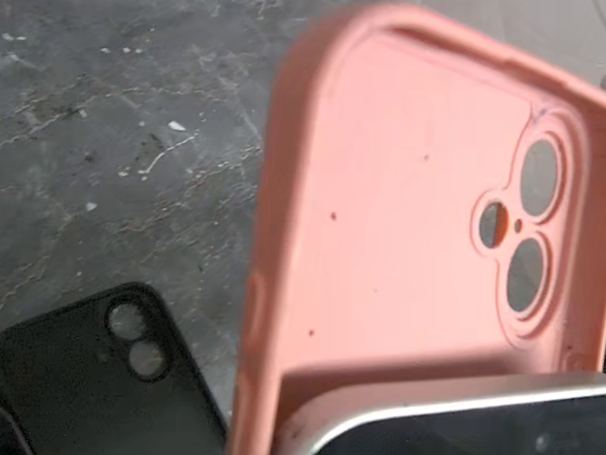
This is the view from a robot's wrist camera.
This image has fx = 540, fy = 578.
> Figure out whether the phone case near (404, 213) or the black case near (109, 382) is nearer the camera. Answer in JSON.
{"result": "phone case"}
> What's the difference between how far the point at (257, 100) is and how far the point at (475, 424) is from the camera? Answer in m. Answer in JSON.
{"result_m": 0.329}
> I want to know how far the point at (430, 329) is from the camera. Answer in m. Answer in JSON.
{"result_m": 0.078}
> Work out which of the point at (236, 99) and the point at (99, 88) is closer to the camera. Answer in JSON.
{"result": "point at (99, 88)"}
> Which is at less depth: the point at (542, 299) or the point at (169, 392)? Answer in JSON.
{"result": "point at (542, 299)"}
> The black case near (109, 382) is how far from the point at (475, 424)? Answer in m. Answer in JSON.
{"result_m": 0.214}
